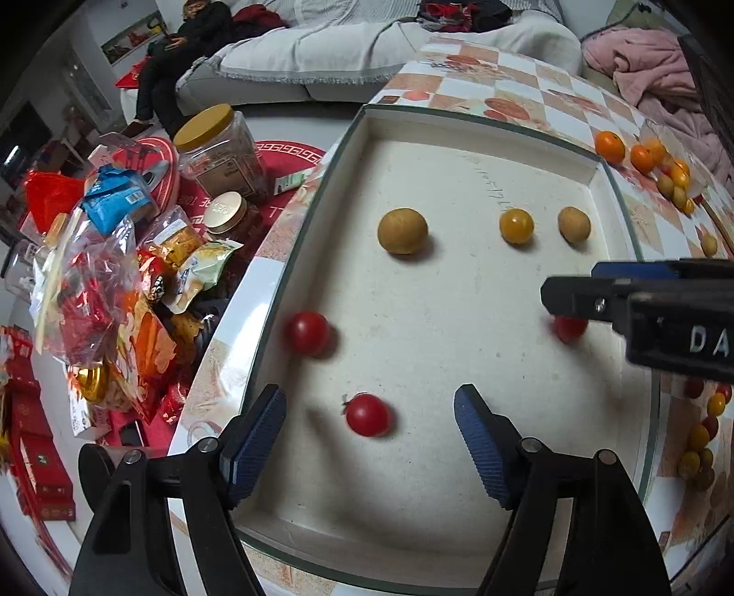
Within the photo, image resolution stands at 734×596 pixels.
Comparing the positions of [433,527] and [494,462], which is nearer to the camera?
[494,462]

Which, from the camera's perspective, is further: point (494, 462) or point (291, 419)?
point (291, 419)

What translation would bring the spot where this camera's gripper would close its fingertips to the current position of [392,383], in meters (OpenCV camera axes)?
(0.012, 0.000, 0.007)

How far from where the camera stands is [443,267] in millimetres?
157

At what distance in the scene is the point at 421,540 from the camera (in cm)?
10.7

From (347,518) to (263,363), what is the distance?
0.291 feet

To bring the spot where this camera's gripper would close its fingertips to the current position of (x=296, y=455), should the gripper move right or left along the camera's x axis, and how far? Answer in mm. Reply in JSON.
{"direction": "left", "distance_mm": 37}

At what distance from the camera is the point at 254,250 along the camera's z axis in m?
0.419

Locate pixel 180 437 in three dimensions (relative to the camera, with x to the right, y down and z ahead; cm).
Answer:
(-12.1, 7.9, 13.9)

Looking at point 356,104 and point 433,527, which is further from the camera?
point 356,104

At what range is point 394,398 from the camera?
135 mm

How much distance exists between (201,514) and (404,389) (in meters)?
0.107

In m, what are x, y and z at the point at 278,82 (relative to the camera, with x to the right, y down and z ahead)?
(-0.379, -0.956, 0.834)

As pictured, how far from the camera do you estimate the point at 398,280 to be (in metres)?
0.157

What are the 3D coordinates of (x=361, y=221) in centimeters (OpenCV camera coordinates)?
(-0.5, -5.9, 17.5)

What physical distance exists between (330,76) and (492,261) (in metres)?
1.057

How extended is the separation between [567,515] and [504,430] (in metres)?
0.104

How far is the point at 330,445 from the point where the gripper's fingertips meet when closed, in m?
0.037

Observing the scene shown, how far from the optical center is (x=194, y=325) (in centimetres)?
30.1

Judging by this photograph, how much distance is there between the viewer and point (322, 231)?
15.6 cm

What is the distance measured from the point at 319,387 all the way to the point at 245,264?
0.280m

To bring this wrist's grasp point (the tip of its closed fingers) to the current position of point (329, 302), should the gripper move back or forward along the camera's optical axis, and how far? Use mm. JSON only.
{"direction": "forward", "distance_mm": 26}

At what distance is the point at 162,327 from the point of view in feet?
0.809

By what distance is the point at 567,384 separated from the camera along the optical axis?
126 mm

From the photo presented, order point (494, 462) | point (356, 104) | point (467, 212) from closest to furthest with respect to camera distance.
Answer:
point (494, 462) → point (467, 212) → point (356, 104)

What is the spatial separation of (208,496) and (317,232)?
0.135 meters

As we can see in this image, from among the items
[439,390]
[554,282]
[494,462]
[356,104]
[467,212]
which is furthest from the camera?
[356,104]
